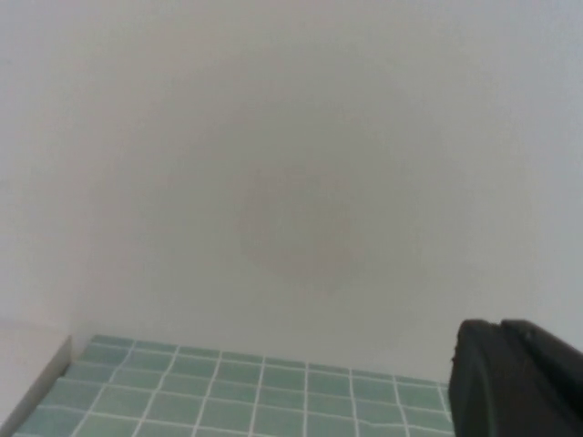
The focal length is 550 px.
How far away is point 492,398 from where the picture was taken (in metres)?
0.083

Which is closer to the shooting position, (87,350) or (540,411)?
(540,411)

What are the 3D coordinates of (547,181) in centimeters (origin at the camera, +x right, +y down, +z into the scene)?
(23.6, -4.0, 51.6)

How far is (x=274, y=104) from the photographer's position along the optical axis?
51.1cm

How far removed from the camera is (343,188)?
532 mm

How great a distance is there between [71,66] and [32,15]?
5.4 cm

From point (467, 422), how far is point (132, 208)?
0.495 meters

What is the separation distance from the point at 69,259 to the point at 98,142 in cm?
13.1

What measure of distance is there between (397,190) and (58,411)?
14.63 inches

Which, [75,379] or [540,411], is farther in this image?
[75,379]

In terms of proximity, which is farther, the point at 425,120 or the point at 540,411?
the point at 425,120

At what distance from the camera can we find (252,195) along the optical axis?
542mm

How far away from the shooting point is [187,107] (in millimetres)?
518

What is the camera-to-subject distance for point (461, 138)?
51.0cm

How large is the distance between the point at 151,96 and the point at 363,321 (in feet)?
1.019

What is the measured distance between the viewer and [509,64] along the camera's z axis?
483 mm

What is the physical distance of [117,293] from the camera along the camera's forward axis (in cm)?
59.5

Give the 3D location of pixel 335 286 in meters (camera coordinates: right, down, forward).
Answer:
(0.045, 0.064, 0.574)

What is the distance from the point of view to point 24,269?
0.588 meters

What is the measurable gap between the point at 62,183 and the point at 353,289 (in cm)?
31.2

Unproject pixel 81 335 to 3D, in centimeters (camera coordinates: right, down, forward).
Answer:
(-23.2, 12.2, 61.5)
